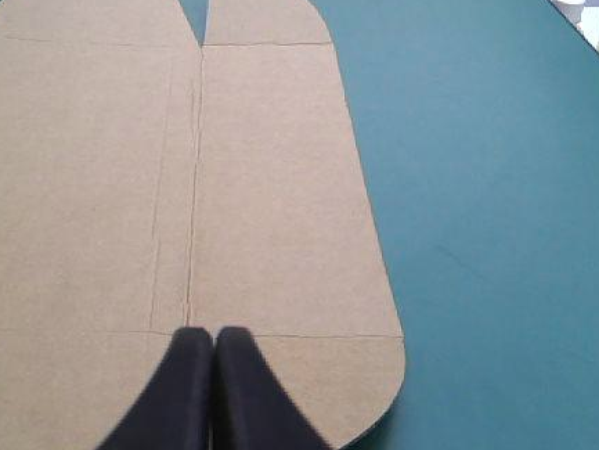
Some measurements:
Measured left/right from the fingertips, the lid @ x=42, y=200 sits 93 millimetres left.
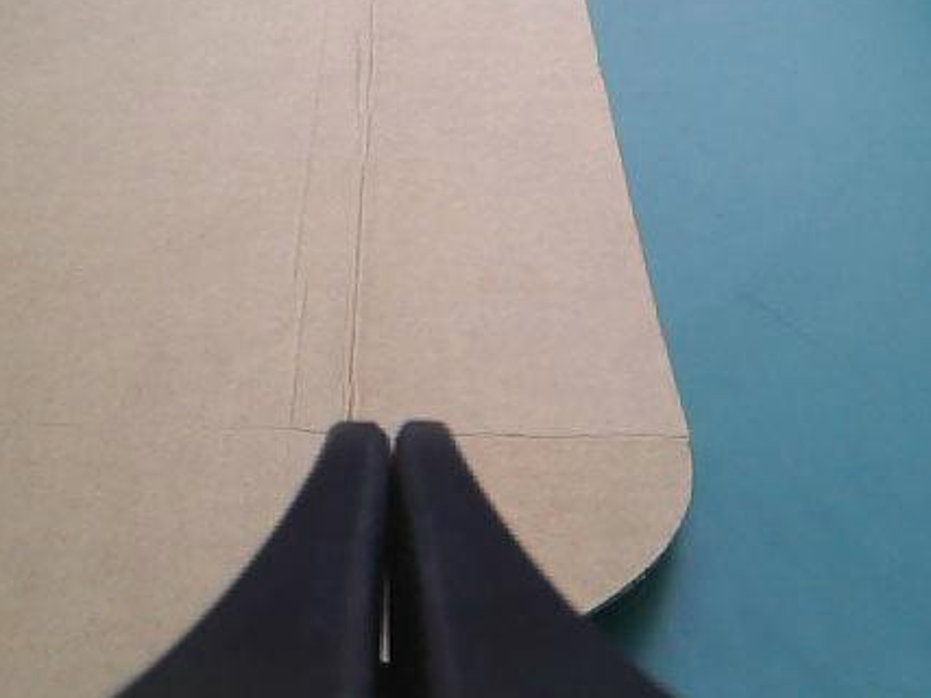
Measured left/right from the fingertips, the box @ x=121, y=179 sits 86 millimetres left.
